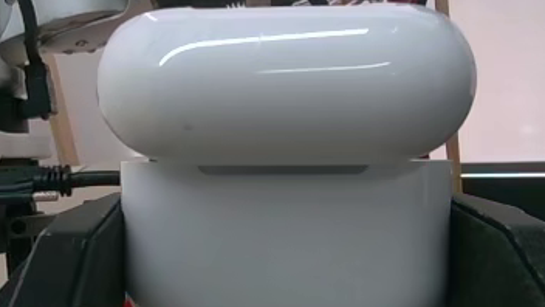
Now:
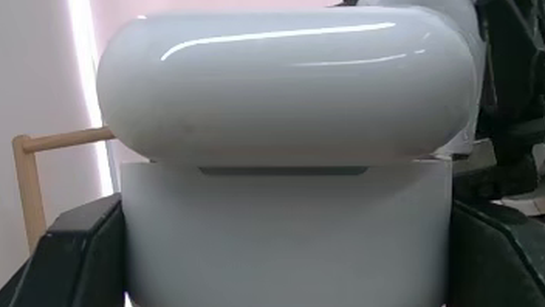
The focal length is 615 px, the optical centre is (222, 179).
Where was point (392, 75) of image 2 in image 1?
moved
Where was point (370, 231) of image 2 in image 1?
moved
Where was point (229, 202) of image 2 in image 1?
moved
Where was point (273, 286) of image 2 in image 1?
moved
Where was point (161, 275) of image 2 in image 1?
moved
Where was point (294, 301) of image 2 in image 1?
moved
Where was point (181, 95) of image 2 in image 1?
moved
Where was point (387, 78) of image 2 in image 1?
moved
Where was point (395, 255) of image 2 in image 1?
moved
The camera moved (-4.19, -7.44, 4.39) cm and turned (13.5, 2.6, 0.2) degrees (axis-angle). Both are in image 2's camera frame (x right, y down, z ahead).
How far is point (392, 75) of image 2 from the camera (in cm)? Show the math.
Same point in image 1: it moved, so can't triangulate
Depth by eye ≈ 7.5 cm
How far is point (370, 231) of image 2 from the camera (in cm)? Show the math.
Same point in image 1: it moved, so can't triangulate
Depth by eye ≈ 8.8 cm
